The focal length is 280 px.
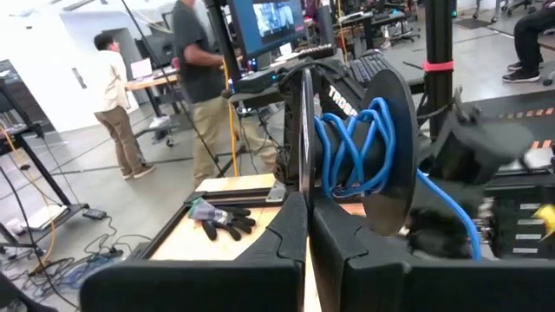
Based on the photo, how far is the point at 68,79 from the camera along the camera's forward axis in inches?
194.22

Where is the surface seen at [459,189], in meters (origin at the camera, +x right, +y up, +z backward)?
(0.193, -0.033, -0.299)

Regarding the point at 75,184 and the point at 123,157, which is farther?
the point at 75,184

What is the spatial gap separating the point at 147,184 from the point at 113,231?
0.704m

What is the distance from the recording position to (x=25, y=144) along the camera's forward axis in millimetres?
2276

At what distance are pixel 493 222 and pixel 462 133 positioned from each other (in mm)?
517

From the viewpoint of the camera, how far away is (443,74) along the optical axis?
530mm

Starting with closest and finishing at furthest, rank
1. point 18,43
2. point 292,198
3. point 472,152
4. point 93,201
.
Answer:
point 292,198, point 472,152, point 93,201, point 18,43

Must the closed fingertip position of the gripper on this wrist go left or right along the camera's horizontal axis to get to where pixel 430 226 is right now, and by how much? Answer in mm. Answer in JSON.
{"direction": "right", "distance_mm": 147}

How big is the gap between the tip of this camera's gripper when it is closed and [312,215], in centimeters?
2.3

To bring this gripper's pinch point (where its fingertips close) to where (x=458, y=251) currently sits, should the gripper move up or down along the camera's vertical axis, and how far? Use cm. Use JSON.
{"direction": "down", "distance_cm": 7.5}

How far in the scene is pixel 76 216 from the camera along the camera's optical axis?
2.651 meters

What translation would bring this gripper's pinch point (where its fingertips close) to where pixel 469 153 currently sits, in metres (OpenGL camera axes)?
(0.183, 0.024, -0.173)

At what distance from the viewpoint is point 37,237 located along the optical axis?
7.716ft

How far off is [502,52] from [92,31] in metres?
6.448

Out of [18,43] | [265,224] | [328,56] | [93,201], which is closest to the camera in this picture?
[265,224]

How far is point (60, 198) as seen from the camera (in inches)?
101.83

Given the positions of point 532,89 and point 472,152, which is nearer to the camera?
point 472,152

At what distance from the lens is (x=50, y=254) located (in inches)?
87.42

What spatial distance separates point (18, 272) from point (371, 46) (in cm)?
389.1

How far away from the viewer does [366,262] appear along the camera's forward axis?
57mm

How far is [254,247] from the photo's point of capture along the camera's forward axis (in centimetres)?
6.4

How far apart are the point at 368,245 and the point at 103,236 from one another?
2.701m

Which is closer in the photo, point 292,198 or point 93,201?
point 292,198

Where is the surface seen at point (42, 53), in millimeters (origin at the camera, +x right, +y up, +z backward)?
(-3987, 1774, -4673)

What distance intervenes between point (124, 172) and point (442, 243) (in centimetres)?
343.2

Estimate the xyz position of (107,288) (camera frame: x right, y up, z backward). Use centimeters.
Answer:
(-2.1, -1.6, -3.4)
